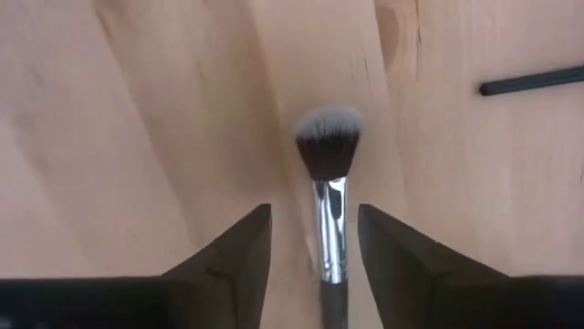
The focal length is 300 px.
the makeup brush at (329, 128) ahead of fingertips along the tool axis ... 1.3 cm
